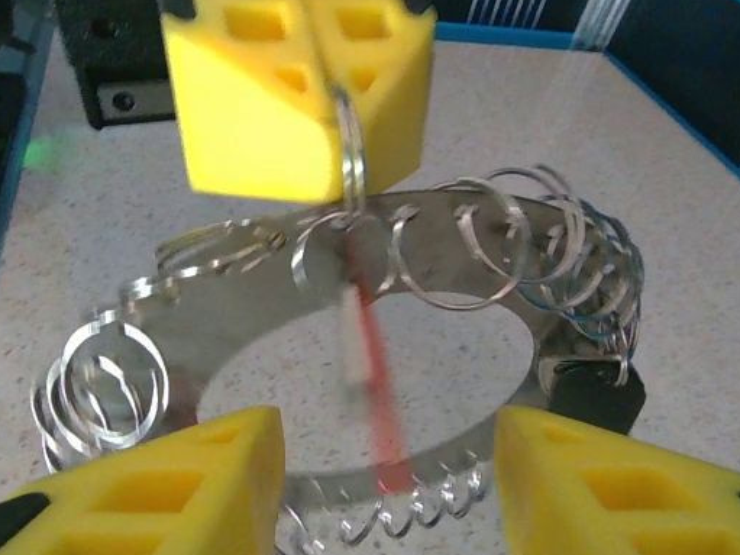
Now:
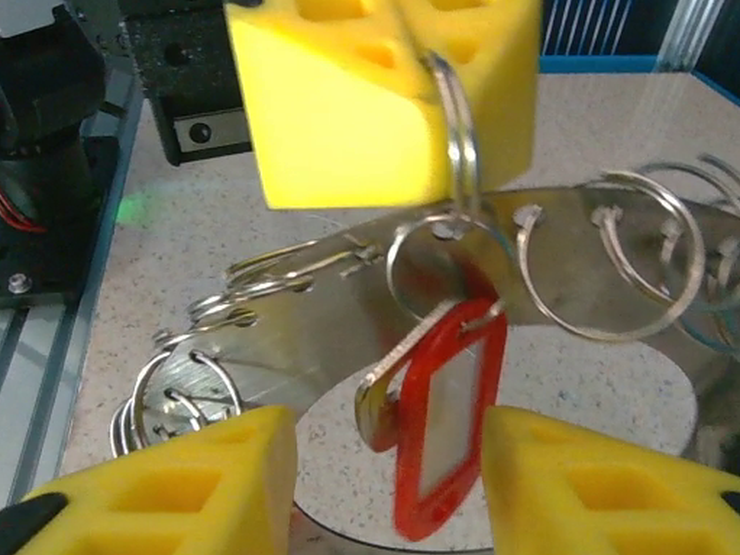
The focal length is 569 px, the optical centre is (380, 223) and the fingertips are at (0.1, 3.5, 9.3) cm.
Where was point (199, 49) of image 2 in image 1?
[126, 25]
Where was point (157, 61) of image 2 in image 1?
[83, 33]
